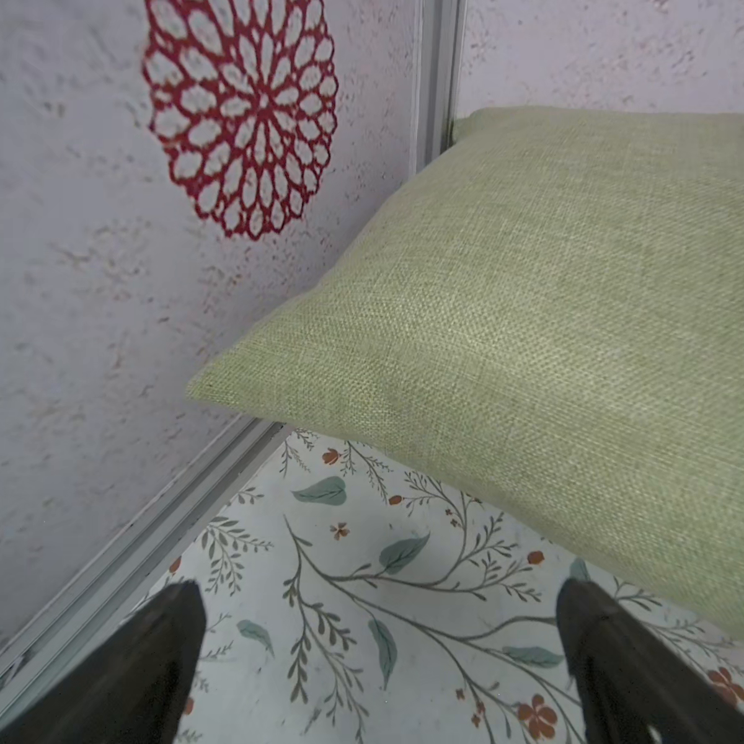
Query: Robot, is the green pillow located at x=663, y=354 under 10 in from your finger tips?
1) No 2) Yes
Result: 2
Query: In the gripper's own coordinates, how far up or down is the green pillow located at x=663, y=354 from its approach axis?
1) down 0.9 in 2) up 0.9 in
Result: 2
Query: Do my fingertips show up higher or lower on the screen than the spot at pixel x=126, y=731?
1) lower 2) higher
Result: 2
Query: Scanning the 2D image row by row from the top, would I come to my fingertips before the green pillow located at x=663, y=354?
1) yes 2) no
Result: 2
